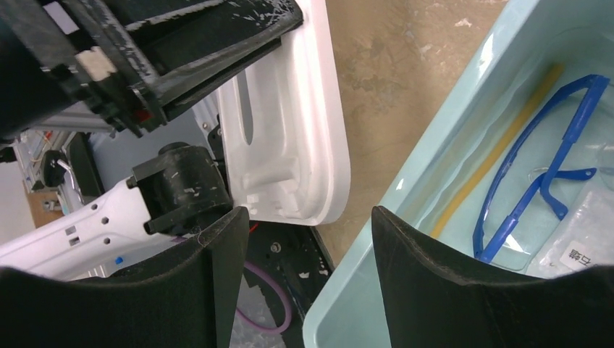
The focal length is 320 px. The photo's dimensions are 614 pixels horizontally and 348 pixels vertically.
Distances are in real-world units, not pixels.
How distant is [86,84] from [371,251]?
6.34 inches

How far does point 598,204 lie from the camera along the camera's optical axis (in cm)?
23.2

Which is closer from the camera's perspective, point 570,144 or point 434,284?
point 434,284

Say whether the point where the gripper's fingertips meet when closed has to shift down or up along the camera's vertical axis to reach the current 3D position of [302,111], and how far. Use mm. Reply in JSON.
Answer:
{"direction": "up", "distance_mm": 50}

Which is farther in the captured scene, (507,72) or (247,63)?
(507,72)

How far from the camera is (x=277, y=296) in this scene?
408mm

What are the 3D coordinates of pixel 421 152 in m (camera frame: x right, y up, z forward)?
(0.057, 0.014, 0.166)

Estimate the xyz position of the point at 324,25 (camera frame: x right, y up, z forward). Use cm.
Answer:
(0.6, 7.8, 15.9)

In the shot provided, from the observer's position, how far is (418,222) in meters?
0.27

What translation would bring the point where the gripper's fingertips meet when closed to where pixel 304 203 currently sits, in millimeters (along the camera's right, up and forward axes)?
(-3, 2, 22)

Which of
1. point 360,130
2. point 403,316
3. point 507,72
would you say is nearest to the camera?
point 403,316

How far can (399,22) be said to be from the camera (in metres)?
0.30

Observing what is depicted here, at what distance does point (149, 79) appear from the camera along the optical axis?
0.364ft

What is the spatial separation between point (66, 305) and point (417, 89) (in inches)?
12.21

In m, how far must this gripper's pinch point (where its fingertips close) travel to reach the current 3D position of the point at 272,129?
0.07

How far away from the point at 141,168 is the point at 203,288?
0.24 metres

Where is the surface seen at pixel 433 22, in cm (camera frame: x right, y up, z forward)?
(11.2, 14.6, 28.9)

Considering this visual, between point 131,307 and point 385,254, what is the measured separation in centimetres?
8.8

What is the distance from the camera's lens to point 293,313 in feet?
1.29

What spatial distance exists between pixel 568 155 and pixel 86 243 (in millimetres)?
408

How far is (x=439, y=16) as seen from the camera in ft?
0.94

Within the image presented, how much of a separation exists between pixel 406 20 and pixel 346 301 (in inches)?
10.28

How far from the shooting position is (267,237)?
40.6 cm

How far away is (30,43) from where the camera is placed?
0.09 m

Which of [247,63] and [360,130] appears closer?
[247,63]

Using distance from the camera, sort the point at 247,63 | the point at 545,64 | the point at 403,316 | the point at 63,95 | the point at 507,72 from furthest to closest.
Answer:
1. the point at 545,64
2. the point at 507,72
3. the point at 247,63
4. the point at 63,95
5. the point at 403,316

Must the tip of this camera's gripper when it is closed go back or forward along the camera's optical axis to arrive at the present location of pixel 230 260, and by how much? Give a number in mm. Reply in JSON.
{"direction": "back", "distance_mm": 35}
